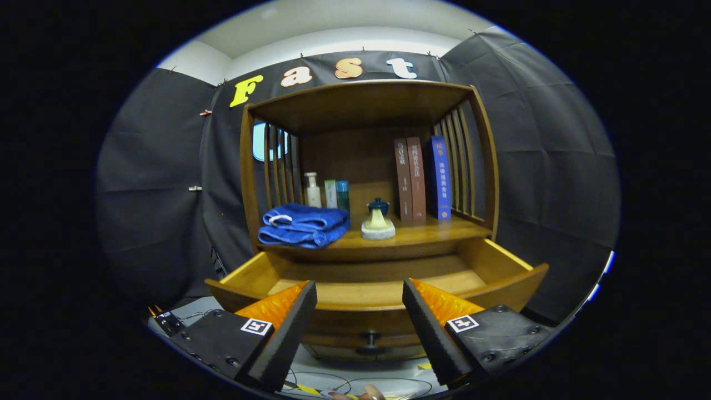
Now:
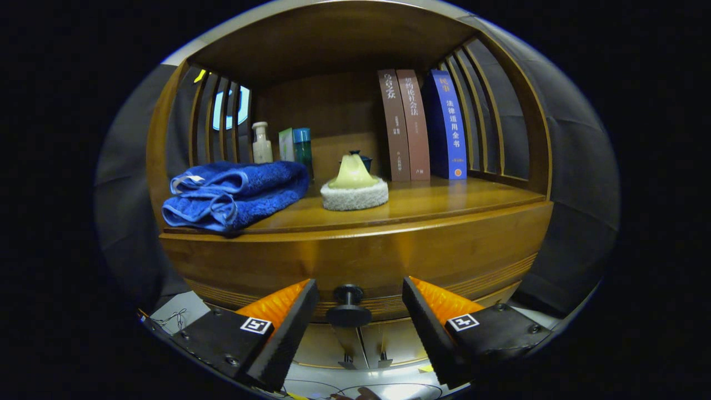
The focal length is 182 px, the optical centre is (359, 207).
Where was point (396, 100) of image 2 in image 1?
[405, 165]
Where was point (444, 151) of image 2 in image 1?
[436, 201]
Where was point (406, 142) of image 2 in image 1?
[411, 195]
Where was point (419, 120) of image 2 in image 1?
[420, 180]
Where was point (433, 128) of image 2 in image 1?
[430, 182]
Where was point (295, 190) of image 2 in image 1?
[344, 226]
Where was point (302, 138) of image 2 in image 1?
[343, 188]
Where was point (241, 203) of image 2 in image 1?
[325, 235]
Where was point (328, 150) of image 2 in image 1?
[358, 193]
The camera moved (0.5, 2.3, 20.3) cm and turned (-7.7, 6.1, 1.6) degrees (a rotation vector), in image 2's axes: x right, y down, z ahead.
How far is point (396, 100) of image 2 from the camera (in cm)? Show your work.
Same point in image 1: (405, 165)
Lens distortion: too large to triangulate
Estimated depth ≈ 27.1 cm
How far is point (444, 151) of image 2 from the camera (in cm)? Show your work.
Same point in image 1: (436, 201)
Lens distortion: too large to triangulate
Estimated depth ≈ 30.2 cm
